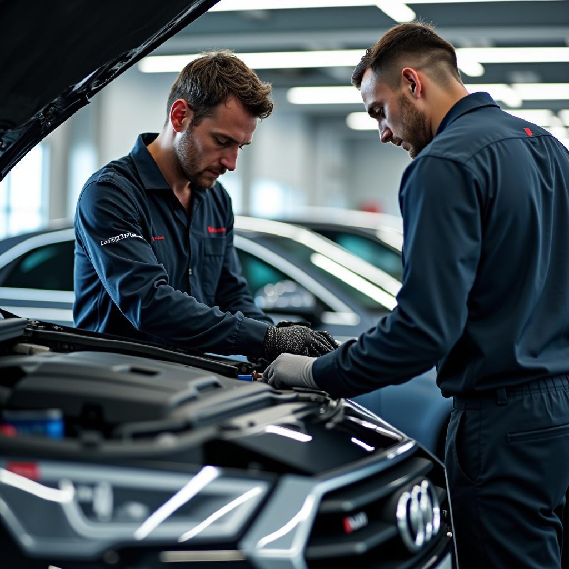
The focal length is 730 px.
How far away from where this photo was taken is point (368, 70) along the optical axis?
179 centimetres

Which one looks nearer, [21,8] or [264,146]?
[21,8]

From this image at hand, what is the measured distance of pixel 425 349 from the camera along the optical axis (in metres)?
1.44

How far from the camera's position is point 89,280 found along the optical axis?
224cm

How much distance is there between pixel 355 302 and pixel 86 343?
1996 millimetres

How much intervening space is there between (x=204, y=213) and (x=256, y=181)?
12.0 meters

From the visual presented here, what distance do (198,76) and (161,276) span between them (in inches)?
26.2

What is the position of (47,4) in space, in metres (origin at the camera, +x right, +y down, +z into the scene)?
(-0.52, -0.62, 1.61)

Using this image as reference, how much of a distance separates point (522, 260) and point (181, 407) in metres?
0.78

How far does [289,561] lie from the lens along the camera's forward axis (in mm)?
1079

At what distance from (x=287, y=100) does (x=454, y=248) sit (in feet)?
45.2

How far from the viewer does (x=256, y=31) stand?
29.6 feet

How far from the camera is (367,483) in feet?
4.26

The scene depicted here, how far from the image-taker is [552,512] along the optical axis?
1.58 meters

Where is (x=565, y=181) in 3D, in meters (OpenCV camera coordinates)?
(0.64, -0.23, 1.65)

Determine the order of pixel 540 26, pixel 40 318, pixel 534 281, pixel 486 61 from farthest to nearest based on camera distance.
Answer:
pixel 486 61
pixel 540 26
pixel 40 318
pixel 534 281

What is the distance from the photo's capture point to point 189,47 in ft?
32.6

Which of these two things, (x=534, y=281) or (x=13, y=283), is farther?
(x=13, y=283)

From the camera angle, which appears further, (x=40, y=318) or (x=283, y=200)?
(x=283, y=200)

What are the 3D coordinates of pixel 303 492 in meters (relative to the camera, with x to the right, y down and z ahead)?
(0.03, 0.32, 1.13)

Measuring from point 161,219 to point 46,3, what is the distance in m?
0.81

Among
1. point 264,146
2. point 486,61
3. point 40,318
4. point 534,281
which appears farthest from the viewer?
point 264,146

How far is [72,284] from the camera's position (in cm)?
382
